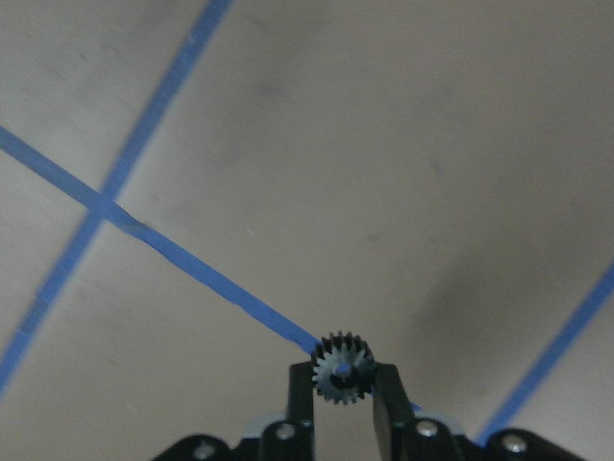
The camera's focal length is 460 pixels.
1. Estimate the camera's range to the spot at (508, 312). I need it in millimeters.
~240 millimeters
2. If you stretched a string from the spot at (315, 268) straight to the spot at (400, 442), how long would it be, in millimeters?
~135 millimeters
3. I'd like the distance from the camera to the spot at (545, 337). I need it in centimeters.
~24.1 centimeters
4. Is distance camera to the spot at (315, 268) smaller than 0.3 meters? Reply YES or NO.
YES
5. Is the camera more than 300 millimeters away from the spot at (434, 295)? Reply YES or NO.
NO
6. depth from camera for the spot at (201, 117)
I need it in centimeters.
~22.9 centimeters
